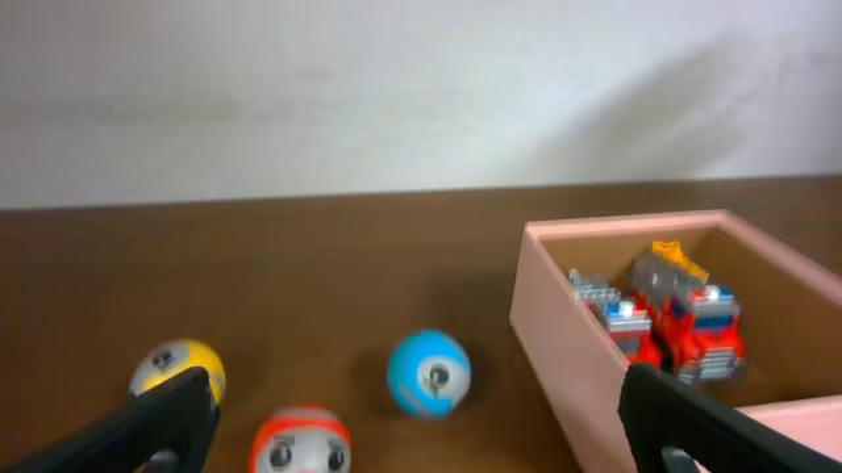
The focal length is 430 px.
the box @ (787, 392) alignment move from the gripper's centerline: right by 10.5 inches; down by 6.5 inches
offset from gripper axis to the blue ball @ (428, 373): right by 0.2 inches; down by 5.2 inches
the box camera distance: 12.2 inches
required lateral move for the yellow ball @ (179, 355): left
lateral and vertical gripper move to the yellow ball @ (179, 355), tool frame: left by 6.3 inches; down by 4.8 inches
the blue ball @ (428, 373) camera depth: 11.0 inches
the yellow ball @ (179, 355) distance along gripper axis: 5.8 inches
